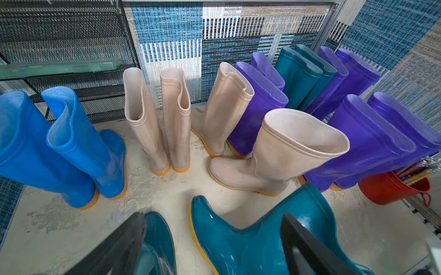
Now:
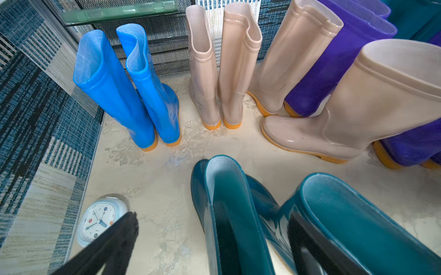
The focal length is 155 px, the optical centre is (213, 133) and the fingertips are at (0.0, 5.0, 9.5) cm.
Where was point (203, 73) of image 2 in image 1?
[140, 134]
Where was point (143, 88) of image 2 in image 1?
[69, 158]
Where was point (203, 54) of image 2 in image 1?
[136, 121]
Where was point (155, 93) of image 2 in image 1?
[85, 159]
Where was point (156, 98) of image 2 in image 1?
[87, 163]
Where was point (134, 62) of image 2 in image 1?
[58, 133]
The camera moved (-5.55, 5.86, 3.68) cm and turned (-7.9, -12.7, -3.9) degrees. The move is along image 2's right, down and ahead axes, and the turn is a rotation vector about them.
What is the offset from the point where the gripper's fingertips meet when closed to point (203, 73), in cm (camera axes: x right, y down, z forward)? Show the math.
Match in image 1: (140, 134)
Lens distortion: small, but non-square pixels can throw off triangulation
Depth by eye: about 29.0 cm
Right of the camera: about -1.8 cm
Down from the camera: about -10.7 cm
Offset = (right, down, depth) - fingertips = (-1.8, -10.7, 29.0) - (0.0, 5.0, 9.5) = (-1.8, -15.7, 19.5) cm
Between the fingers? no
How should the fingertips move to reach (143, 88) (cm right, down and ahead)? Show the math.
Match in image 1: (69, 158)
Lens distortion: small, but non-square pixels can throw off triangulation
Depth by eye: about 26.2 cm
Right of the camera: about -11.8 cm
Down from the camera: about -7.2 cm
Offset = (right, down, depth) - fingertips = (-11.8, -7.2, 26.2) - (0.0, 5.0, 9.5) = (-11.8, -12.2, 16.7) cm
Between the fingers? no
